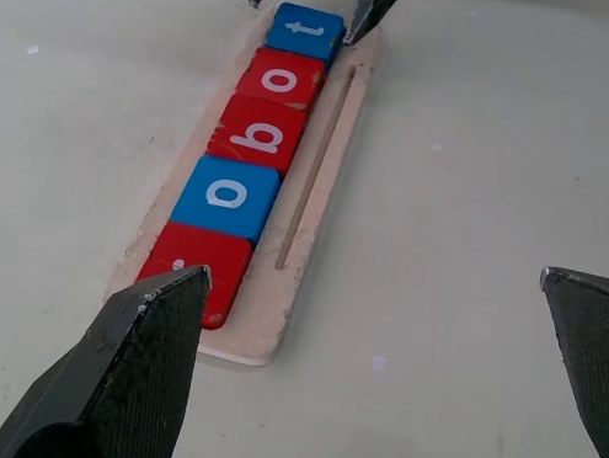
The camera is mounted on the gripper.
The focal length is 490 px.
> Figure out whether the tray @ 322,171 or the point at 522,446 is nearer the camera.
point at 522,446
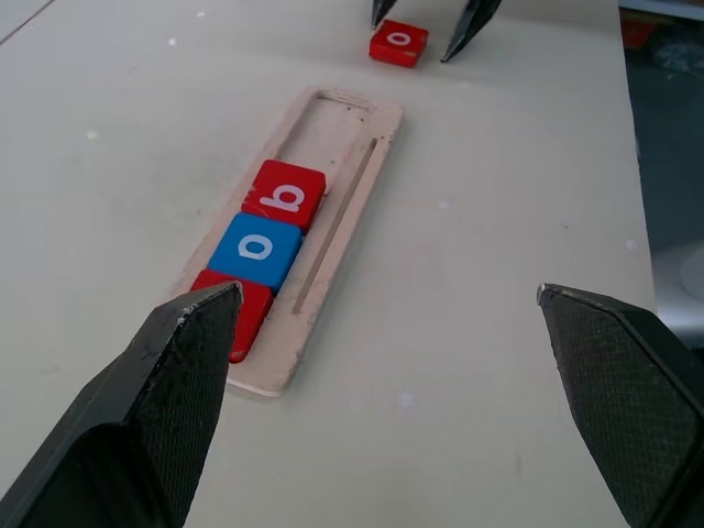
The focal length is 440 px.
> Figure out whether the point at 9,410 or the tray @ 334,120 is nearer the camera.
point at 9,410
